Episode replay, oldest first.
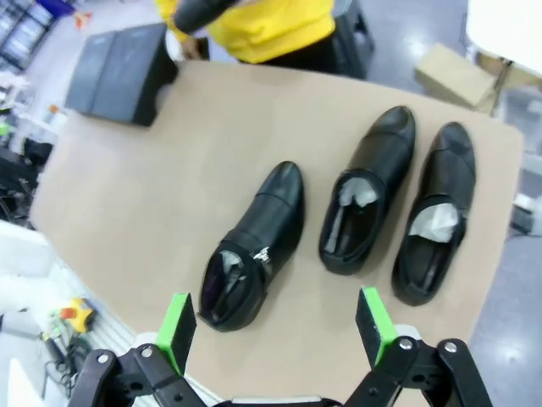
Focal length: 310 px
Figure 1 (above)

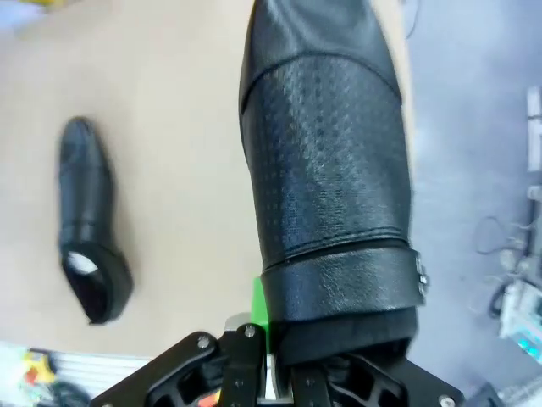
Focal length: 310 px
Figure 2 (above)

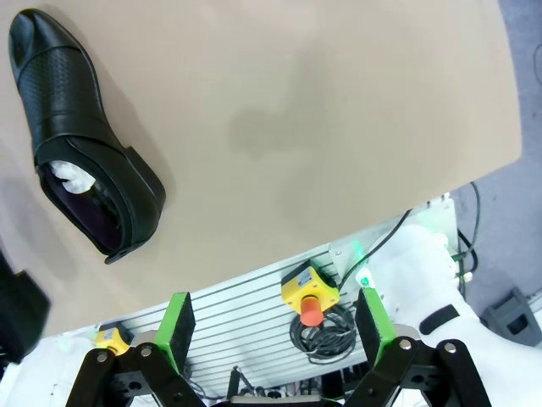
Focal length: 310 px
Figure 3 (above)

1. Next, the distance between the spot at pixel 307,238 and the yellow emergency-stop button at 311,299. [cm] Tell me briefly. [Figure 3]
approx 19.2 centimetres
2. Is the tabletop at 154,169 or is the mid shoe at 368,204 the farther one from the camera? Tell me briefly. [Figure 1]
The tabletop.
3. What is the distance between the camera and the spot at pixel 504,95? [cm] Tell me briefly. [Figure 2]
Around 126.5 centimetres.
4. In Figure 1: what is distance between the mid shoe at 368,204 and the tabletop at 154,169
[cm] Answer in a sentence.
My estimate is 45.3 centimetres.
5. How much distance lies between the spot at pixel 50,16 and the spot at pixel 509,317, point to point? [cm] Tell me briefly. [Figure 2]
Straight line: 262.2 centimetres.
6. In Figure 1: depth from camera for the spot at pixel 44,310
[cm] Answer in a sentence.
That's 72.4 centimetres.
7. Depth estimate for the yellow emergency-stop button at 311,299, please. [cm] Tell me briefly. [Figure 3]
Depth: 50.2 centimetres.
